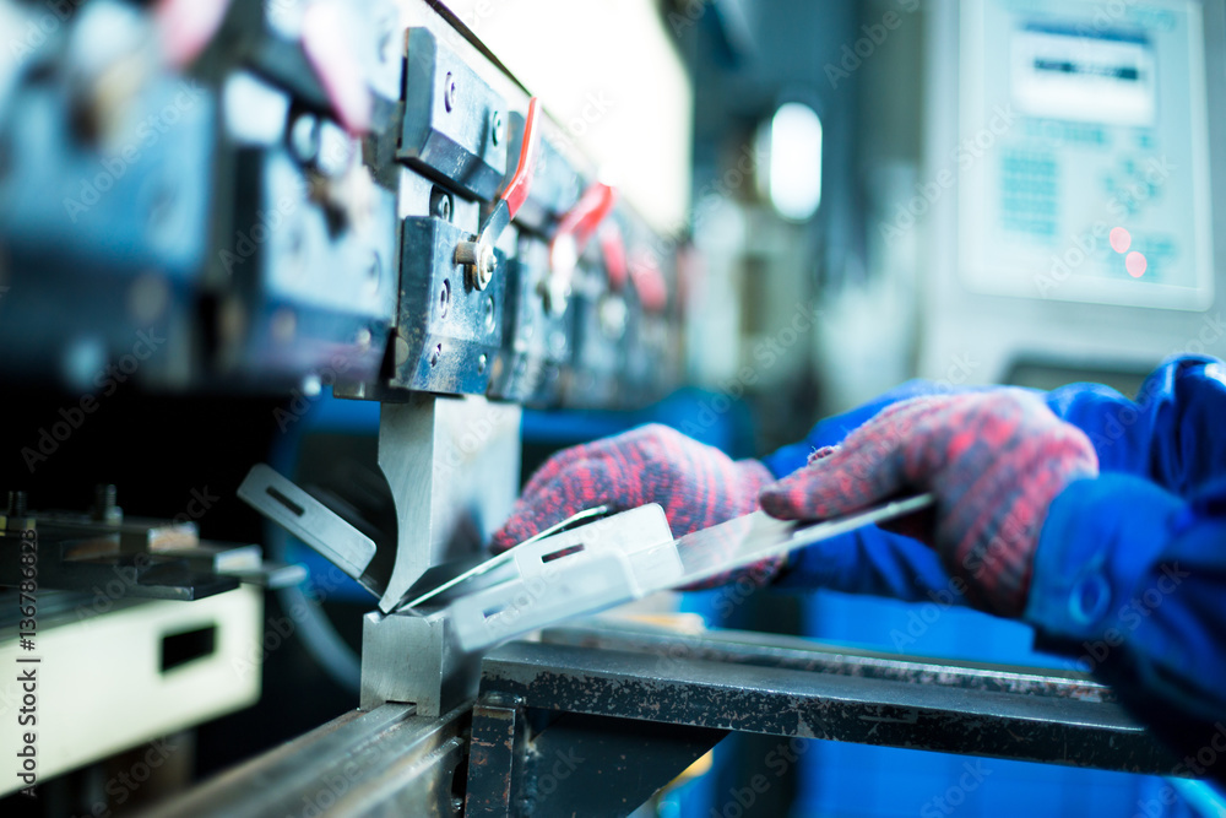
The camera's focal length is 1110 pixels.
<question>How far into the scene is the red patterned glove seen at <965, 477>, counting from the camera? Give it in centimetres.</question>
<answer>The camera is 56.9cm from the red patterned glove seen at <965, 477>.</answer>
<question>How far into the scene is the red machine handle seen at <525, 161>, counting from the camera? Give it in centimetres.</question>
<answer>The camera is 72.3cm from the red machine handle seen at <525, 161>.</answer>
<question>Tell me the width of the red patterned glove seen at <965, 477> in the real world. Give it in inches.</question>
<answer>Around 4.1in, I'd say.</answer>
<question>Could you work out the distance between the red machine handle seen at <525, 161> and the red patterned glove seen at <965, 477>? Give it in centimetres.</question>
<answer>34.5cm or so.</answer>
